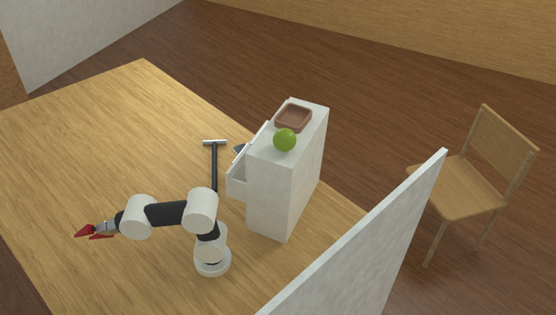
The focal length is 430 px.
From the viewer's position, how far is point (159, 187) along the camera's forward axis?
180.4 cm

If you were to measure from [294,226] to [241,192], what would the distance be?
0.887ft

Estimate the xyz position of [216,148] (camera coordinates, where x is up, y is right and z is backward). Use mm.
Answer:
(41, -281, -1970)

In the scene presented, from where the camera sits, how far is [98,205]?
1719 mm

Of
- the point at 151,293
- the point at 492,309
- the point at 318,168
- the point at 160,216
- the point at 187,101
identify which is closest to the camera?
the point at 160,216

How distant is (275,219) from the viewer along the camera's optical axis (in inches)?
61.04

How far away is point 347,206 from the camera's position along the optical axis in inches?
69.72

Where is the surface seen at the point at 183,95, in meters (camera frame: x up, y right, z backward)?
(0.333, -0.506, -2.309)

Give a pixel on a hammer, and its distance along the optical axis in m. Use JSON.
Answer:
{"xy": [214, 159], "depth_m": 1.907}

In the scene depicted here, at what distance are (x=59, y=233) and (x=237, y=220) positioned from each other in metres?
0.66

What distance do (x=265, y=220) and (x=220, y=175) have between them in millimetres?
387

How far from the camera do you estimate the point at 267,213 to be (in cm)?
155.0

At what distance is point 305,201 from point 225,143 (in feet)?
1.67

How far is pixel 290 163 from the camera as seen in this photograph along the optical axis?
1376 millimetres

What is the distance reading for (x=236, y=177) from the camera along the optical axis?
62.39 inches

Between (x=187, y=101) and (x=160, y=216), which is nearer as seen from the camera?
(x=160, y=216)

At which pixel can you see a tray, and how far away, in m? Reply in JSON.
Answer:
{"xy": [293, 117], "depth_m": 1.552}

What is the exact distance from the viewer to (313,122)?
1.54 m

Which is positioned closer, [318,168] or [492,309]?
[318,168]
